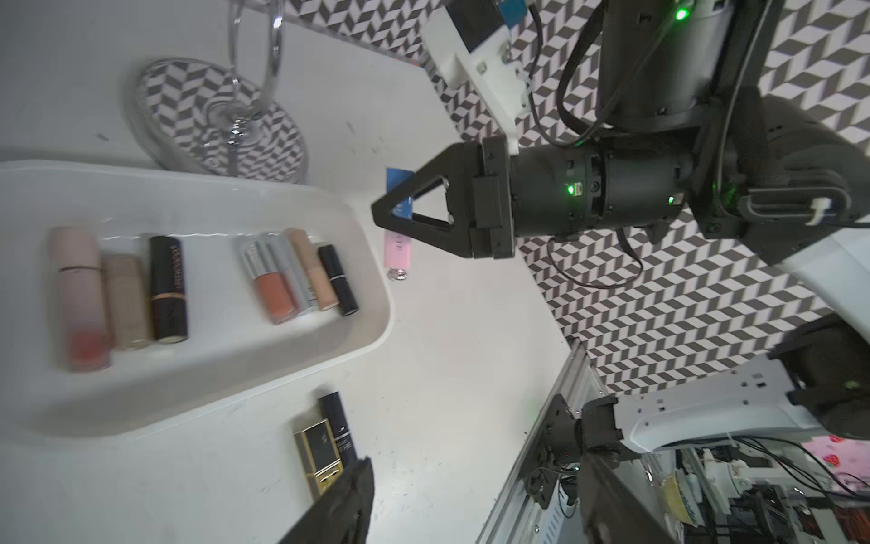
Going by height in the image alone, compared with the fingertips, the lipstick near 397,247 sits higher.
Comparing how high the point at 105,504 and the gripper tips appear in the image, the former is lower.
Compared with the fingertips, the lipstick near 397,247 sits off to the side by 2.2 in left.
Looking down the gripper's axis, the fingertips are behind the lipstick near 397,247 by 7.5 in.
